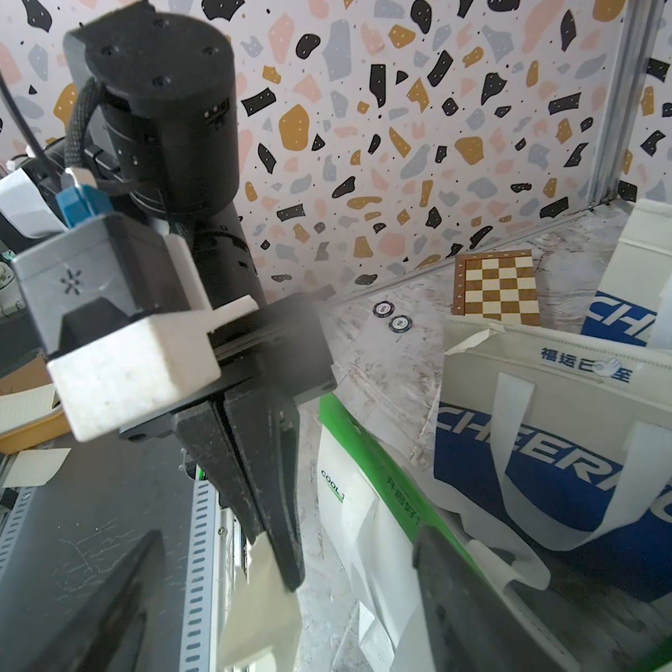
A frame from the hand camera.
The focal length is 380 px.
What's the range from the camera to the blue-and-white bag seen at x=623, y=449? Roughly is fine.
Answer:
27 centimeters.
How far do the fingertips need to slide left or right to match up with the blue-and-white bag seen at x=623, y=449? Roughly is fine.
Answer:
Right: 23 centimeters.
